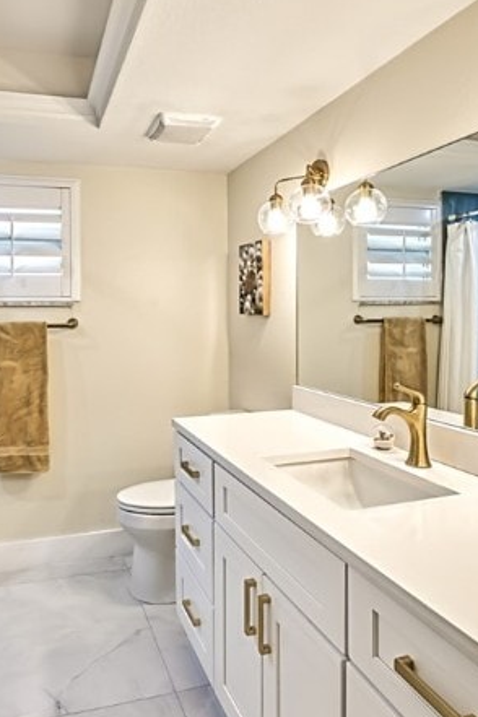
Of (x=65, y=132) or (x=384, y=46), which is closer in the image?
(x=384, y=46)

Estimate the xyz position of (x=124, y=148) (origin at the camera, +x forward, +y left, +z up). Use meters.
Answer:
(2.41, 0.54, 0.98)

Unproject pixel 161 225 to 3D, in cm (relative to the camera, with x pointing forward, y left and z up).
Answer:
(281, 43, 72)

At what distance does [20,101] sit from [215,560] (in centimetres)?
182

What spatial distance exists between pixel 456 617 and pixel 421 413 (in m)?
0.82

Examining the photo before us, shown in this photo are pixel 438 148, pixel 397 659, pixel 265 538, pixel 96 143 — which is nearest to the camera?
pixel 397 659

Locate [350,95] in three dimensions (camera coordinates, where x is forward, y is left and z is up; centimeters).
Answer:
(191, -38, 93)

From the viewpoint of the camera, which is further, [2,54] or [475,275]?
[2,54]

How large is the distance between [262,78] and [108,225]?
3.99 ft

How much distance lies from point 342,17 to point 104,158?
1.44 m

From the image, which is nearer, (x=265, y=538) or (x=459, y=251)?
(x=265, y=538)

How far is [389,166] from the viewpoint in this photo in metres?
1.76

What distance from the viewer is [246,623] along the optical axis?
4.64ft

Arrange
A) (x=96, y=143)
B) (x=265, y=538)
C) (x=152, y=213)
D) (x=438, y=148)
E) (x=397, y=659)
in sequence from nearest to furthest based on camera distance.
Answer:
1. (x=397, y=659)
2. (x=265, y=538)
3. (x=438, y=148)
4. (x=96, y=143)
5. (x=152, y=213)

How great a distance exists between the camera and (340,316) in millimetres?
2059

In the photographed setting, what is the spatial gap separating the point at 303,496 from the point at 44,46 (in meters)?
1.92

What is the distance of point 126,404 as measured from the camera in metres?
2.82

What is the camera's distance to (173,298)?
287 centimetres

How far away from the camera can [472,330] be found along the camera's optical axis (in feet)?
5.06

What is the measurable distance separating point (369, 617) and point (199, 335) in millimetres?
2118

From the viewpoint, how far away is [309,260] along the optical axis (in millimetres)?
2219

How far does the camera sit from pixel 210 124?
2127mm

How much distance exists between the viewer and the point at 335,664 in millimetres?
1040
